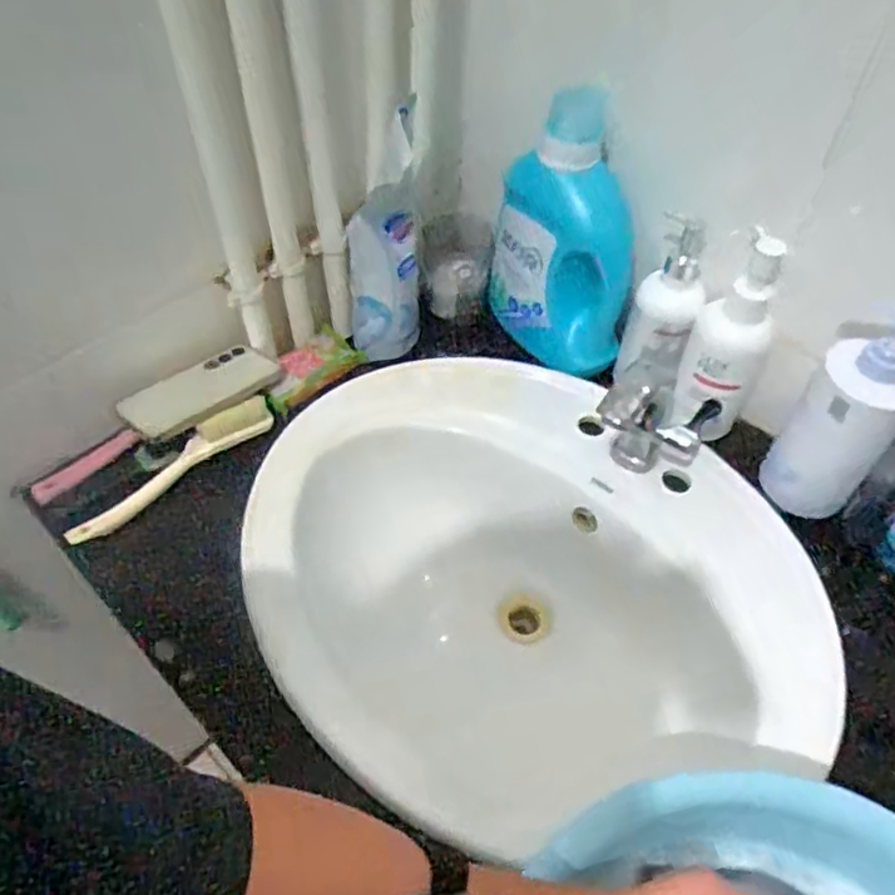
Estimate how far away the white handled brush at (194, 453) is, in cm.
71.3
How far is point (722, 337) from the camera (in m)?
0.67
